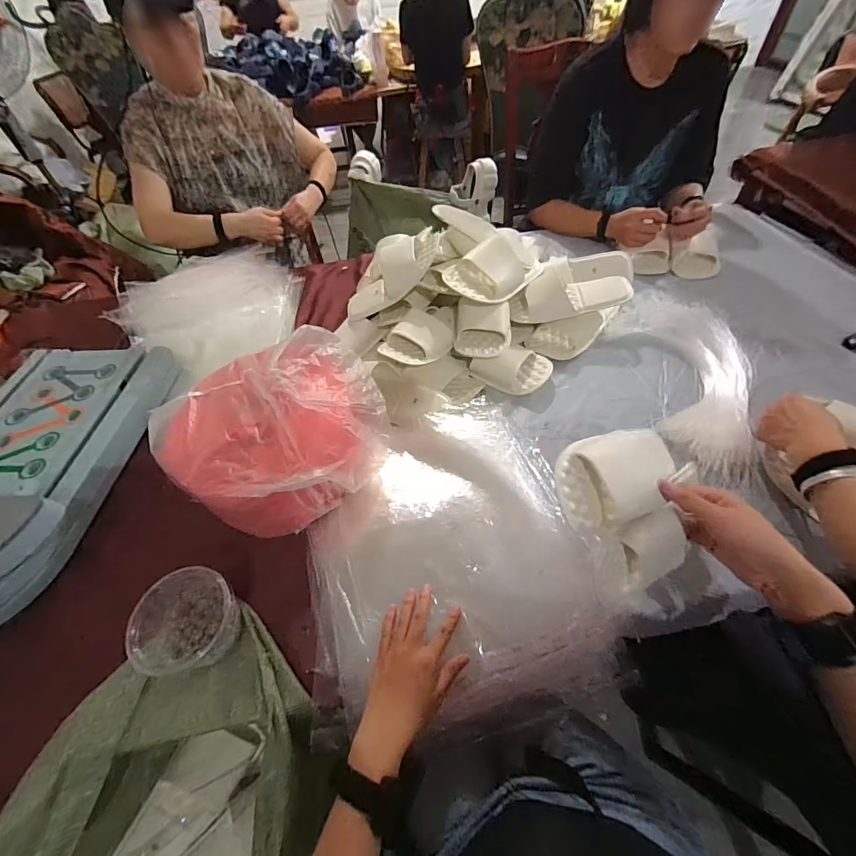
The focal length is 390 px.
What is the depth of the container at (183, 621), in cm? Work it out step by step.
Edge pixels: (127, 625), (241, 626)
True size ≈ 14.3 cm
Size in the image = sqrt((241 - 127)^2 + (626 - 625)^2) = 114 px
Depth = focal length * true size / size in the image = 390 * 14.3 / 114 = 48.9 cm
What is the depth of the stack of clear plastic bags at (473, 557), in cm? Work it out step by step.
Edge pixels: (456, 407), (454, 720)
True size ≈ 43.8 cm
Size in the image = sqrt((456 - 454)^2 + (720 - 407)^2) = 313 px
Depth = focal length * true size / size in the image = 390 * 43.8 / 313 = 54.6 cm
